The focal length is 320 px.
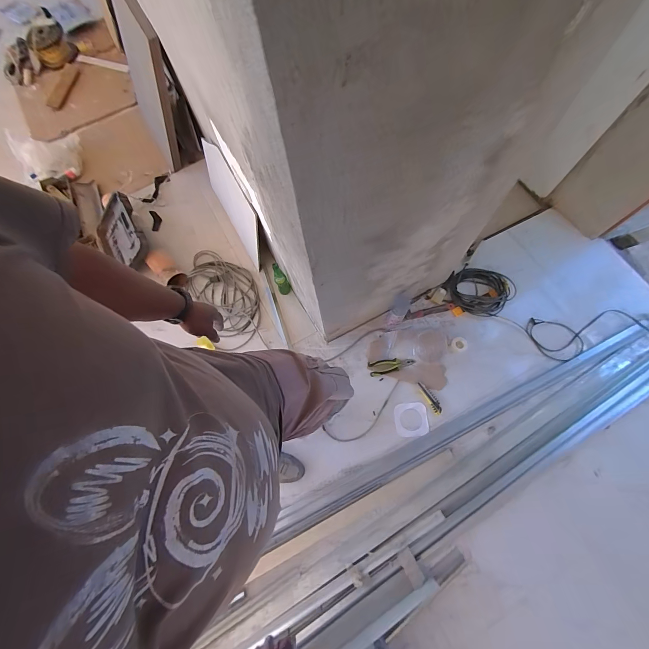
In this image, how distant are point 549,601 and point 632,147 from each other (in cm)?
165.8

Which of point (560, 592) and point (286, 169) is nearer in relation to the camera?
point (286, 169)

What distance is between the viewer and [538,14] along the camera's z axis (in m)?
0.426

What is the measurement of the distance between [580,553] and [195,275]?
192.6cm

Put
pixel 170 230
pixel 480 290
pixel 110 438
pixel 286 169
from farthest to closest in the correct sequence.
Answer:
pixel 170 230, pixel 480 290, pixel 286 169, pixel 110 438

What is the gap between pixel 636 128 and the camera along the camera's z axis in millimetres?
1137

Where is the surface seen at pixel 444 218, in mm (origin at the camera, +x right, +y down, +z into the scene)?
(328, -289, 862)

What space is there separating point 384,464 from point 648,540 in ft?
3.067

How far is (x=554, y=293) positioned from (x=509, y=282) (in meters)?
0.269

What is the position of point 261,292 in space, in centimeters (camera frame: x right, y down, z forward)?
(-30.2, -15.3, 149.8)

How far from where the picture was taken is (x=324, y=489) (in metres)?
1.228

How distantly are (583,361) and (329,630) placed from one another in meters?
1.402

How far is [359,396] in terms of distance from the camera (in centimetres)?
133.5

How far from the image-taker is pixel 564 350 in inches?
53.30

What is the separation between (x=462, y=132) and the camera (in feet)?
1.922

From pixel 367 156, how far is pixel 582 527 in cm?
154.5

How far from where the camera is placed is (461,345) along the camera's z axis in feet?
4.493

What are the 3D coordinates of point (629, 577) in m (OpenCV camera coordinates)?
(1.046, 0.868, 1.082)

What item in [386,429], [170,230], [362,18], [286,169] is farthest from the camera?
[170,230]

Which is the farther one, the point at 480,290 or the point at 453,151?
the point at 480,290

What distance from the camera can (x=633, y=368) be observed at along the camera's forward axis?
1.290 meters

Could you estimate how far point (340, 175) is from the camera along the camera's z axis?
1.722 feet

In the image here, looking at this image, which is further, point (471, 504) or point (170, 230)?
point (170, 230)
